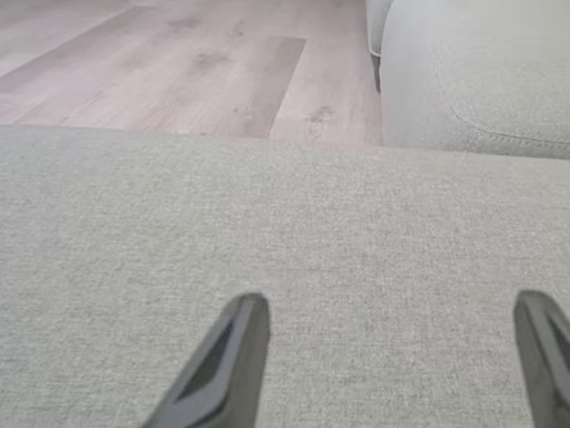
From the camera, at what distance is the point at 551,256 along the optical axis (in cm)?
29.0

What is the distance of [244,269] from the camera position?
28.0 centimetres

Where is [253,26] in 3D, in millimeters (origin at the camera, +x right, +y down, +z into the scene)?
(-109, -699, 2467)

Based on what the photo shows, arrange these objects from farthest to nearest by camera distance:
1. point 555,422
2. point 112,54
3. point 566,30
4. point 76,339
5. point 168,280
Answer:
point 112,54 > point 566,30 > point 168,280 > point 76,339 > point 555,422

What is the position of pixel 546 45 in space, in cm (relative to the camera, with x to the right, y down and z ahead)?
(34.8, -22.6, 81.4)

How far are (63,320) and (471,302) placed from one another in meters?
0.16

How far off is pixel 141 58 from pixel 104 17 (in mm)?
566

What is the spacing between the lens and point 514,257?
0.942 ft

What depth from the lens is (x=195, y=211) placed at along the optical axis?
332 mm

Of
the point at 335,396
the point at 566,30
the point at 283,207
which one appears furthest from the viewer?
the point at 566,30

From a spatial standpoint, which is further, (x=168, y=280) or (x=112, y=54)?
(x=112, y=54)

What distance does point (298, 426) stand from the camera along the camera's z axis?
0.20m

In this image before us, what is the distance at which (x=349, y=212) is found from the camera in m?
0.33

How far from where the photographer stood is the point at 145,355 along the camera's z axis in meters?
0.23

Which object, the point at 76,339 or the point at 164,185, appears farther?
the point at 164,185

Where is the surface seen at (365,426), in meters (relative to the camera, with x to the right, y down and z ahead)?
(0.026, 0.069, 0.198)

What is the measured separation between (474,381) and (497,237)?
0.364ft

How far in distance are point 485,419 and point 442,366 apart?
2.7 cm

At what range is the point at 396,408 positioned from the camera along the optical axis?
0.671 ft

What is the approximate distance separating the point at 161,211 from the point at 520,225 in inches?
7.30

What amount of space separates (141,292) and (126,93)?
4.891ft

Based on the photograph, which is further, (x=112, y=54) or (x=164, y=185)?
(x=112, y=54)

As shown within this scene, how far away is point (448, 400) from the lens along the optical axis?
0.680 feet
